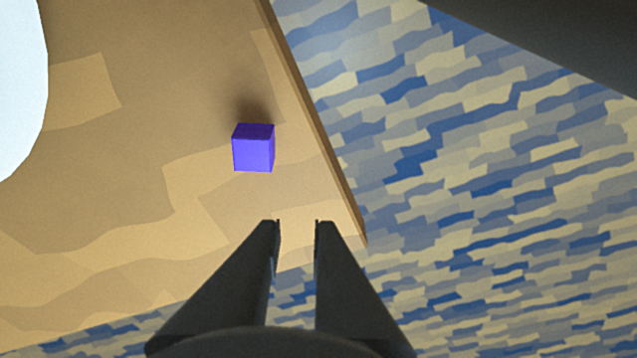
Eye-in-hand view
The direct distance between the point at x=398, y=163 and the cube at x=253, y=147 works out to 995 mm.
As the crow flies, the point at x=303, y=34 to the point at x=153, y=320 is 1329 mm.
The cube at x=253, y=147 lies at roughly 166 mm from the camera.
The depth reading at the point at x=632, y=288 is 1409 mm.
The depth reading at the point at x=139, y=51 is 162 mm.
